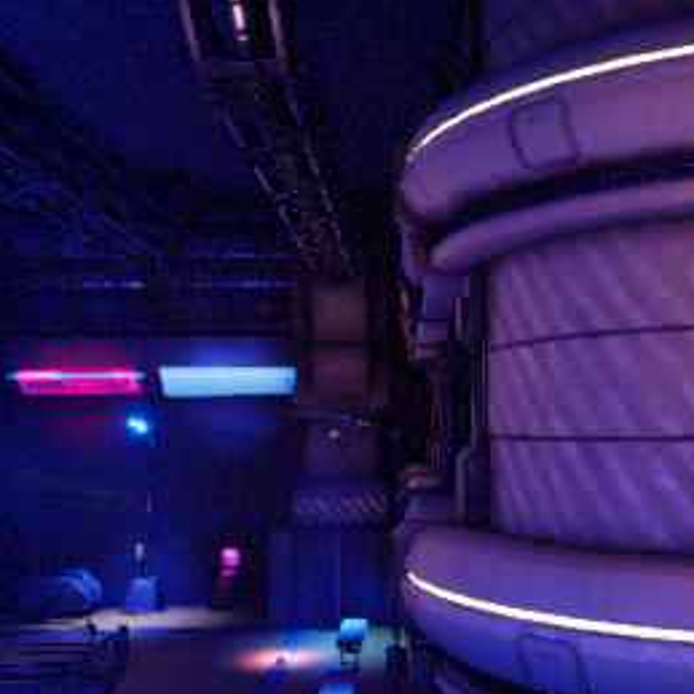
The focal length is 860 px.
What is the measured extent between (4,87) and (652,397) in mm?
11262

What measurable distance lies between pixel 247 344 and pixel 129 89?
498 inches

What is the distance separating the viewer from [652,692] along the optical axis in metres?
6.56

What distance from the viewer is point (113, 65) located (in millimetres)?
16849

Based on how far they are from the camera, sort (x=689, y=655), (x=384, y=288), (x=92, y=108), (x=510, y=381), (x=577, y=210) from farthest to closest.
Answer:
(x=384, y=288), (x=92, y=108), (x=510, y=381), (x=577, y=210), (x=689, y=655)

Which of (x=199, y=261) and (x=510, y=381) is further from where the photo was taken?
(x=199, y=261)

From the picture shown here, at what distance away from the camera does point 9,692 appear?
21814 mm

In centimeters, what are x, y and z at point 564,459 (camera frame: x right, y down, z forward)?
(215, 109, 823)

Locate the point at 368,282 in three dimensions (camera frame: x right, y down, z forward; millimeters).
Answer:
(794, -2025, 26328)

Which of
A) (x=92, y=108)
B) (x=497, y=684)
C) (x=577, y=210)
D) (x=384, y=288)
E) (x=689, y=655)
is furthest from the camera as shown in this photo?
(x=384, y=288)

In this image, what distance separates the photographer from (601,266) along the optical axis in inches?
315

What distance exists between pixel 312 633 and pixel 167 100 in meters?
15.2

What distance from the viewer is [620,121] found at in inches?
277

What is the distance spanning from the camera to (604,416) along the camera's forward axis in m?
7.90

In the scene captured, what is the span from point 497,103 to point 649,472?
3.76m

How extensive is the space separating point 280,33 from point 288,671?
16.4 meters

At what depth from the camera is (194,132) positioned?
20553mm

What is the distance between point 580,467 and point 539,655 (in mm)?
1775

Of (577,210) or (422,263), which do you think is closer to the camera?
(577,210)

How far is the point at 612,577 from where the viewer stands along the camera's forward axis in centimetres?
692

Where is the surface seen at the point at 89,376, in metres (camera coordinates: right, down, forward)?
(-8.31, 0.87, 30.24)

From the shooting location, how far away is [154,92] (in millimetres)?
18132

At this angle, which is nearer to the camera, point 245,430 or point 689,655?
point 689,655
